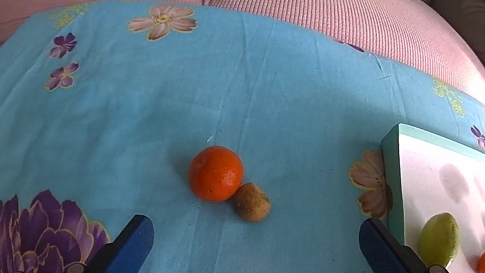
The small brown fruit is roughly 26 millimeters across.
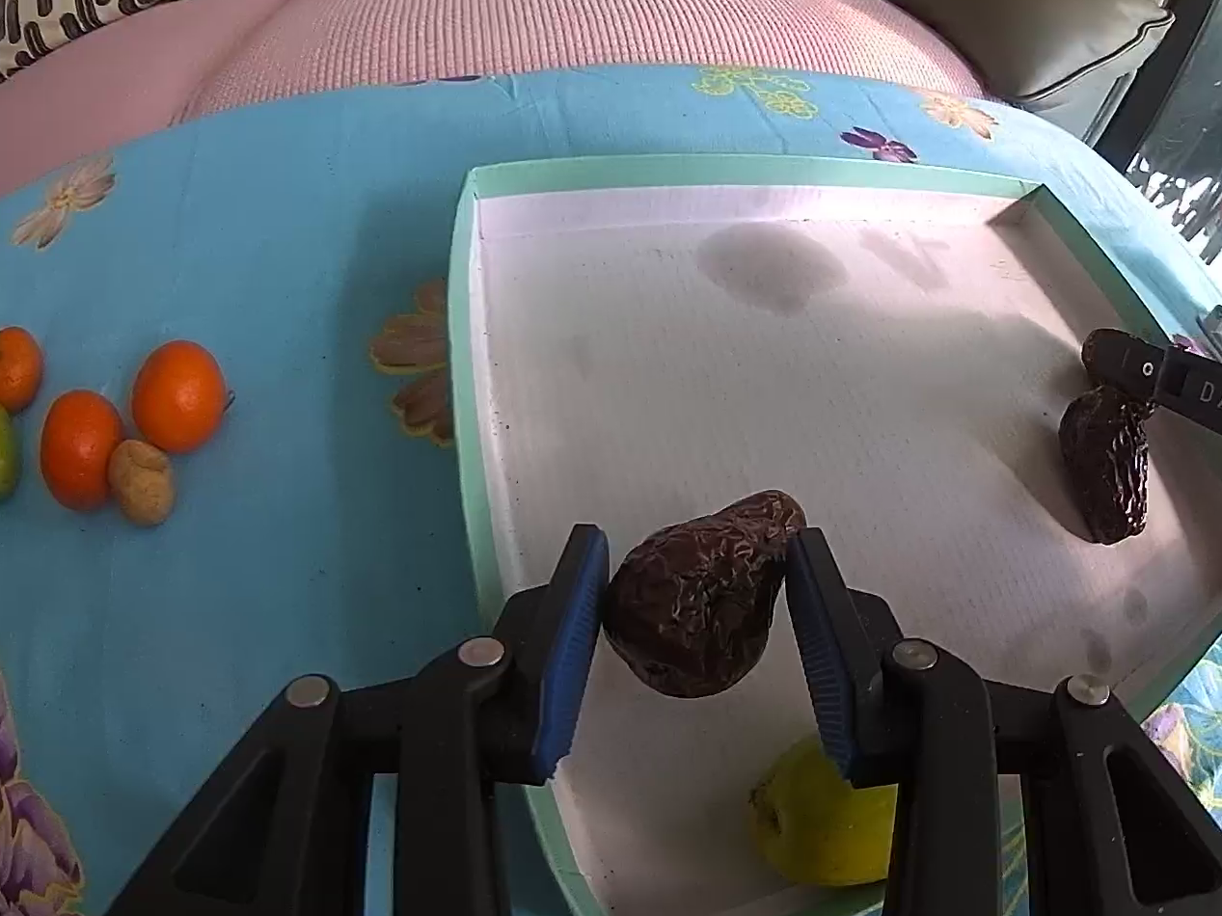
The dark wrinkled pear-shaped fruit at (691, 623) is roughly 32 millimeters across.
